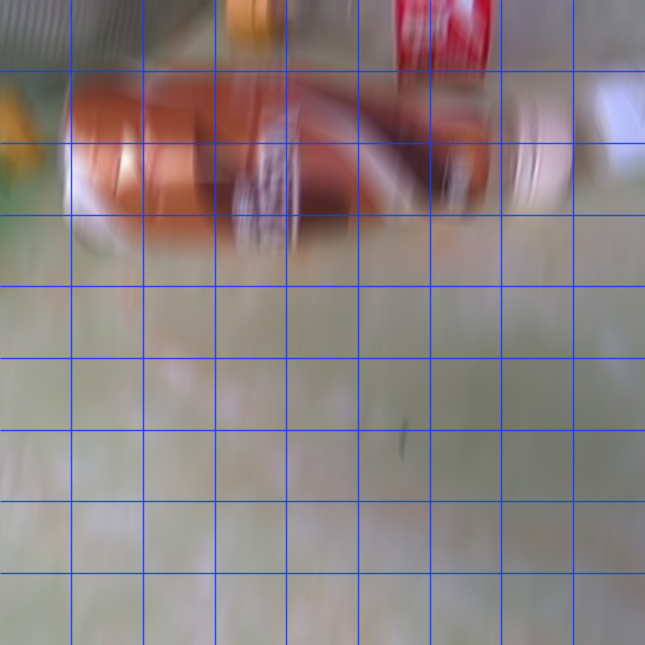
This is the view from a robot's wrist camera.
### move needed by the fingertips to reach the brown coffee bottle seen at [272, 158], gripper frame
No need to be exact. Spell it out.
Right by six millimetres / up by five millimetres / forward by one hundred sixty-five millimetres

